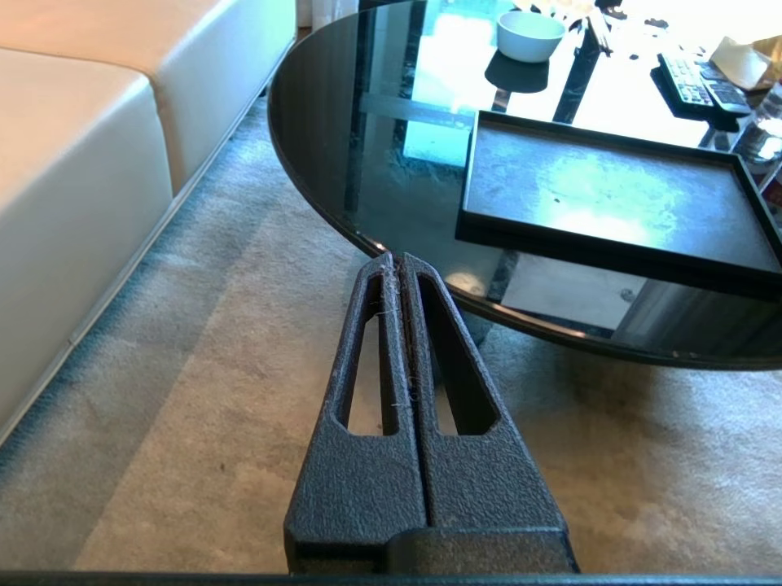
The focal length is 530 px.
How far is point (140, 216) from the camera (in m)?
0.93
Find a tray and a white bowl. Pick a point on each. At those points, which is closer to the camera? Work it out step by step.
Tray: pixel (623, 204), depth ≈ 62.7 cm
White bowl: pixel (529, 35), depth ≈ 96.2 cm
Comparison: 62.7 < 96.2
Answer: tray
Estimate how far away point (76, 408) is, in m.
0.89
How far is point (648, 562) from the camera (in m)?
0.79
